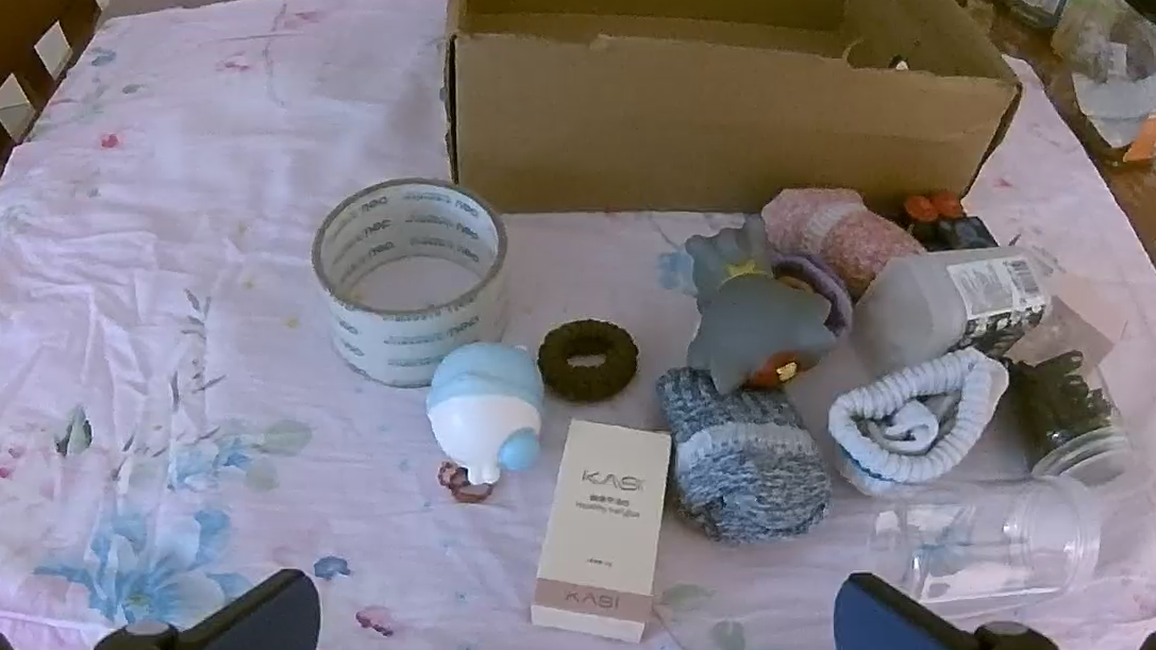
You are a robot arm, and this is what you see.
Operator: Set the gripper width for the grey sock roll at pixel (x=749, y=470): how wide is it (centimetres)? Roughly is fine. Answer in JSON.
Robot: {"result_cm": 5}
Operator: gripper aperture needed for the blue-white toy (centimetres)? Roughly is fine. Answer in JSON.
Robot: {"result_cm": 4}
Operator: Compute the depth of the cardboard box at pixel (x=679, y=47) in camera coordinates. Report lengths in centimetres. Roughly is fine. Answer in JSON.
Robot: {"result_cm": 32}
